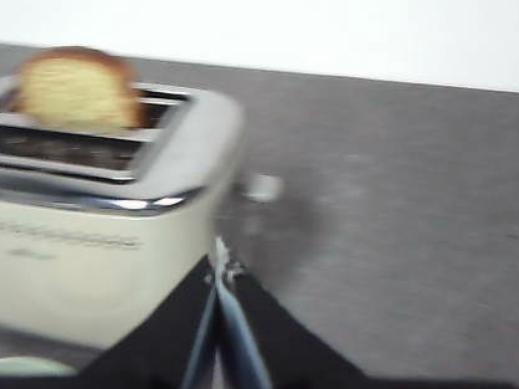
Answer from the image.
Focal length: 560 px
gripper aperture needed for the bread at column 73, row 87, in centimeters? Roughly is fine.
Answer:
6 centimeters
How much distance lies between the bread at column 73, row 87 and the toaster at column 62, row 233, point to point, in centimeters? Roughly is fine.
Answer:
11 centimeters
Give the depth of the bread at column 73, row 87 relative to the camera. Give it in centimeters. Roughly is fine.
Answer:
42 centimeters
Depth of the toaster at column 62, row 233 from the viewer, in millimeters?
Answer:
378 millimeters
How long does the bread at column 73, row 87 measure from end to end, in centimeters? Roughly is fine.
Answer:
9 centimeters
